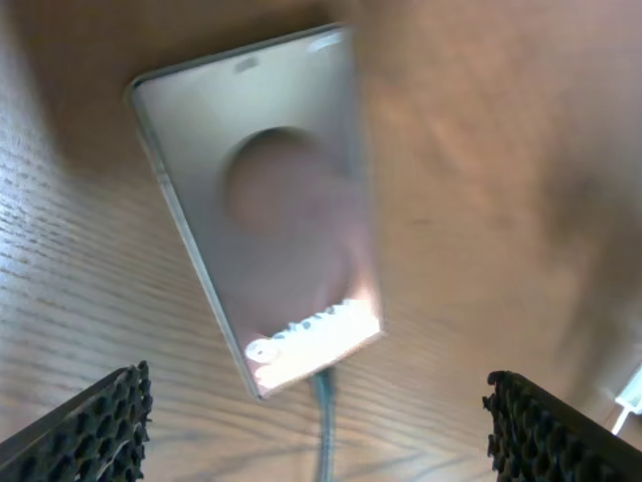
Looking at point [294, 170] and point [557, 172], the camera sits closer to point [294, 170].
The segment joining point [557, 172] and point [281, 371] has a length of 0.222 metres.
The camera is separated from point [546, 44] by 0.233 metres.
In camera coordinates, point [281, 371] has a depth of 0.222 metres.
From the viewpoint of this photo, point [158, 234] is 0.170 metres away.
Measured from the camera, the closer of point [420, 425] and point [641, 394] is point [420, 425].
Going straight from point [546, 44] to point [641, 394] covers 0.562 metres.
